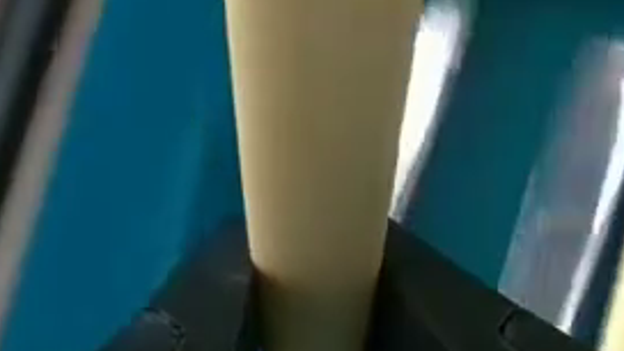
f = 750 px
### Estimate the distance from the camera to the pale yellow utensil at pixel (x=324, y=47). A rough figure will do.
7 centimeters

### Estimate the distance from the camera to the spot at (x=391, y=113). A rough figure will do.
8 centimeters

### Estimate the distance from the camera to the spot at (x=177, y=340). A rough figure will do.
7 centimeters

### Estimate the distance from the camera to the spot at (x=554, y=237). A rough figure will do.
19 centimeters

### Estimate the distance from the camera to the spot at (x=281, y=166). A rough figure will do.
8 centimeters

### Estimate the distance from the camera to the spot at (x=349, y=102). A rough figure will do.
7 centimeters

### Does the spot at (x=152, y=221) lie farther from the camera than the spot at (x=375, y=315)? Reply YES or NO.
YES

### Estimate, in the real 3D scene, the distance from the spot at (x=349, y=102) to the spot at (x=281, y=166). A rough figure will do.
1 centimeter

